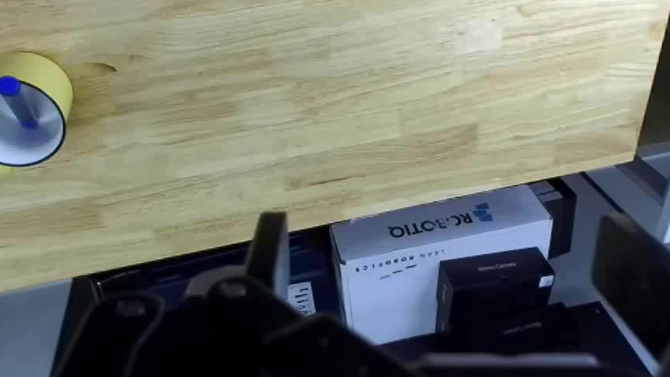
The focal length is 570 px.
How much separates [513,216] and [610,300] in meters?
0.997

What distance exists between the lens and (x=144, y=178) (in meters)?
0.715

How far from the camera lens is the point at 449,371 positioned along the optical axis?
0.318 ft

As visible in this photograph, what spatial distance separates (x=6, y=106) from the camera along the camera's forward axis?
609 mm

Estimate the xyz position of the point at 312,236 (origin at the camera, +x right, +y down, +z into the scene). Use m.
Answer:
(-0.046, 0.097, 1.166)

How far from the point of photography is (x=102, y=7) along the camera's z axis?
0.592 metres

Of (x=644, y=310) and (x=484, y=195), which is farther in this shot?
(x=484, y=195)

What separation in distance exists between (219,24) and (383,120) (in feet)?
0.793

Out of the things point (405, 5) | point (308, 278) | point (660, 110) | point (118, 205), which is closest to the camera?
point (405, 5)

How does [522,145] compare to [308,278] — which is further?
[308,278]

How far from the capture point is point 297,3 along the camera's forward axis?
63.3cm

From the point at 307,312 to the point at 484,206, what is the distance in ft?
1.414

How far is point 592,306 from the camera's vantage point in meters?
1.197

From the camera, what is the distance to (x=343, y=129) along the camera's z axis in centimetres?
73.8

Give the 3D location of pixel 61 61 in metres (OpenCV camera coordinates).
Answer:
(-0.294, -0.137, 0.613)

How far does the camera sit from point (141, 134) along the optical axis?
0.681m

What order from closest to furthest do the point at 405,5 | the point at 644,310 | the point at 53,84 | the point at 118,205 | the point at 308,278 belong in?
1. the point at 644,310
2. the point at 53,84
3. the point at 405,5
4. the point at 118,205
5. the point at 308,278

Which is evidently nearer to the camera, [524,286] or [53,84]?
[53,84]

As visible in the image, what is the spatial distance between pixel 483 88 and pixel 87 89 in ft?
1.593

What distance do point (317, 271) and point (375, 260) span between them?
151 mm

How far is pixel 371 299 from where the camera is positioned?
1133 millimetres

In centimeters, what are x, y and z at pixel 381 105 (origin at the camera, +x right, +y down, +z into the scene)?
(5.9, -10.7, 72.9)

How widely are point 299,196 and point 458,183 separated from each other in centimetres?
23.4
